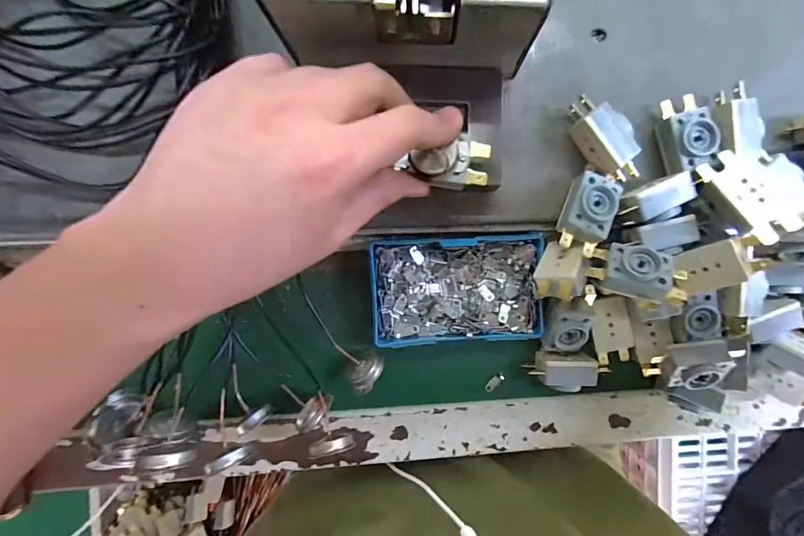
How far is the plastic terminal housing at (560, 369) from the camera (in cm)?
28.6
